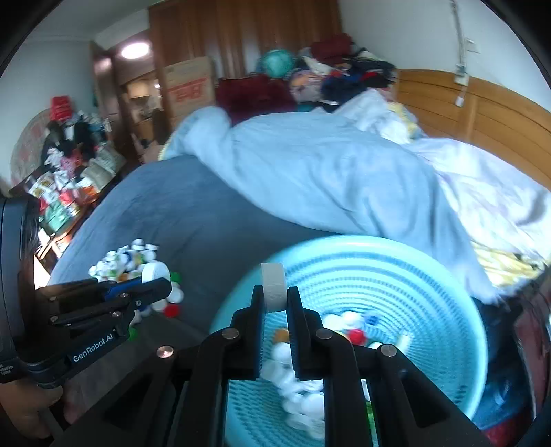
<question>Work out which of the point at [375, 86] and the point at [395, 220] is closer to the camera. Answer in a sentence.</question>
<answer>The point at [395, 220] is nearer.</answer>
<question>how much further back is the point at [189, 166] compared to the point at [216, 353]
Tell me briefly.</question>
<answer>by 95.7 cm</answer>
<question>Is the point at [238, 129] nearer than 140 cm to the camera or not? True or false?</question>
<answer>true</answer>
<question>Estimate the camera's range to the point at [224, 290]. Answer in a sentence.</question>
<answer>Its depth is about 41.0 cm.</answer>
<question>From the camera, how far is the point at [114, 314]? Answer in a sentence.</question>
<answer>I'd estimate 9.9 cm.</answer>
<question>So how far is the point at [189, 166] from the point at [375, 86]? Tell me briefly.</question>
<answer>Straight line: 136.7 cm.</answer>
